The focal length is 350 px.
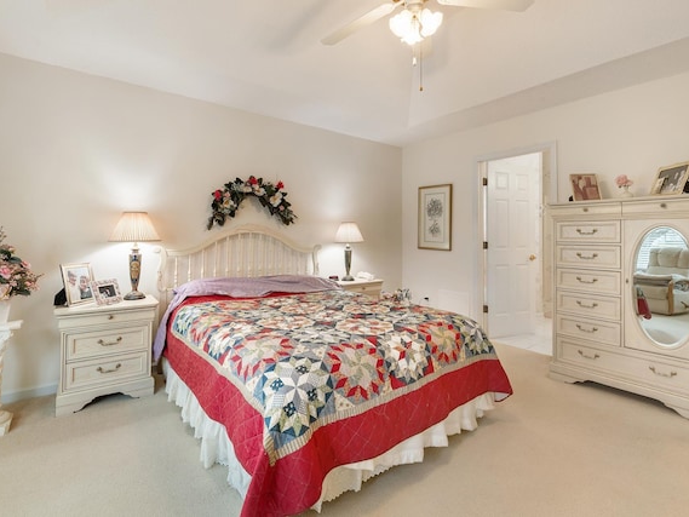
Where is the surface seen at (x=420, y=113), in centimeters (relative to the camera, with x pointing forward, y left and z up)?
(408, -87, 167)

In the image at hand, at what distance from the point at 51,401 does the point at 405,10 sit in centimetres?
363

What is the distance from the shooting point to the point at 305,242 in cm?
427

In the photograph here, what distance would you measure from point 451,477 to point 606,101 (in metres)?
3.48

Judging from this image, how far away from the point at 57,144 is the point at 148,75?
919 mm

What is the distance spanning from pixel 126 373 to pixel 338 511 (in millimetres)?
1977

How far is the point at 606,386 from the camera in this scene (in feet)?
10.0

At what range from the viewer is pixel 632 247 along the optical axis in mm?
2740

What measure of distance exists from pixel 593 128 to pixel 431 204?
1.96 meters

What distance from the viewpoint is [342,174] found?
4.59m

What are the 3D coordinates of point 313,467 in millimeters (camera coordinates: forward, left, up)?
(1369, 122, -808)

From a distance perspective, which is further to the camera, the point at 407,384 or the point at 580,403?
the point at 580,403

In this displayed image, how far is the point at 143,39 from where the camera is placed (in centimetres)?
257

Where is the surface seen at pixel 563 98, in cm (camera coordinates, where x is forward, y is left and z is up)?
(344, -211, 154)

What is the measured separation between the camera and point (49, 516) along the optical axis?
1572mm

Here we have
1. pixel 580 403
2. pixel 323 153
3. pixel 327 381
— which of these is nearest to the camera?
pixel 327 381

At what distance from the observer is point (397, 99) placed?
3.92 m

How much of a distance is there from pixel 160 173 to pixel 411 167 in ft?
10.9

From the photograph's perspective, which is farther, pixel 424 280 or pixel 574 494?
pixel 424 280

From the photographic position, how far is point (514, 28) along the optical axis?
9.29 ft

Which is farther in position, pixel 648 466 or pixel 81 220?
pixel 81 220

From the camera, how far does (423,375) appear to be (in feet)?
6.35

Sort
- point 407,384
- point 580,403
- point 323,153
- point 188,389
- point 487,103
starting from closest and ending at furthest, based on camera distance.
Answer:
point 407,384, point 188,389, point 580,403, point 487,103, point 323,153
